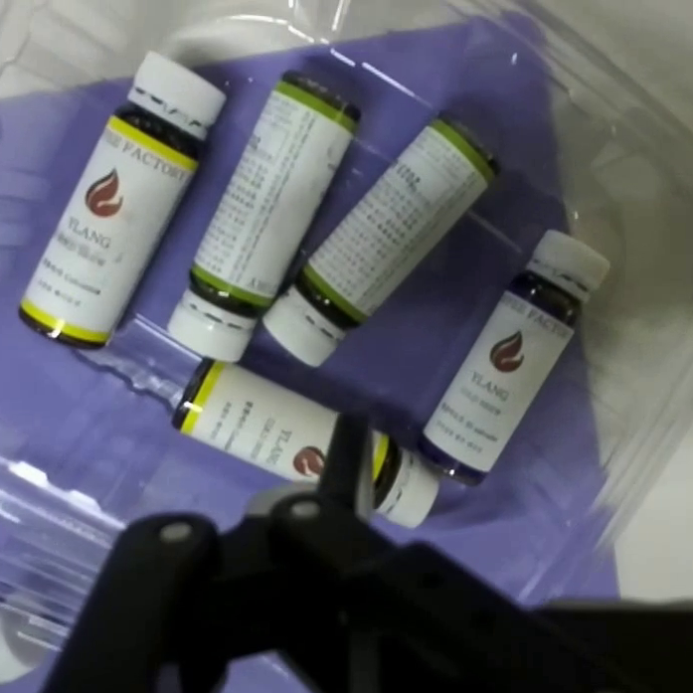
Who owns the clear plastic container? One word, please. Unknown
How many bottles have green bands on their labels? Two bottles
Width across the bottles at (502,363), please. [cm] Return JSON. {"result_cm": 2.3}
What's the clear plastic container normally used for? It's normally used for holding or storing items.
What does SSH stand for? Secure Shell
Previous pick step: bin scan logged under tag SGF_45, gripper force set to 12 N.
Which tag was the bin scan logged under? The bin scan was logged under tag SGF_45.
